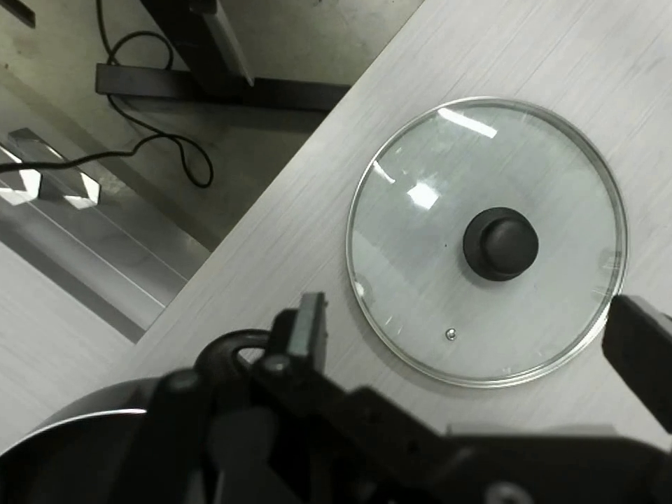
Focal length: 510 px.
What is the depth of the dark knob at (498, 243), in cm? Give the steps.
Physical span ≈ 6.0 cm
Edges: (468, 264), (530, 223)
Span in pixels = √((530 - 468)² + (264 - 223)²) = 74 px
Depth = focal length × physical span / span in pixels = 510 × 6.0 / 74 = 41.4 cm
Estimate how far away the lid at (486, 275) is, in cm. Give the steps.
Physical span ≈ 25.4 cm
Edges: (486, 98), (486, 386)
Span in pixels = 386 - 98 = 288 px
Depth = focal length × physical span / span in pixels = 510 × 25.4 / 288 = 45.0 cm
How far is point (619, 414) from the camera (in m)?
0.472
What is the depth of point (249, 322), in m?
0.443
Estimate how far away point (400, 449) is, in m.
0.084
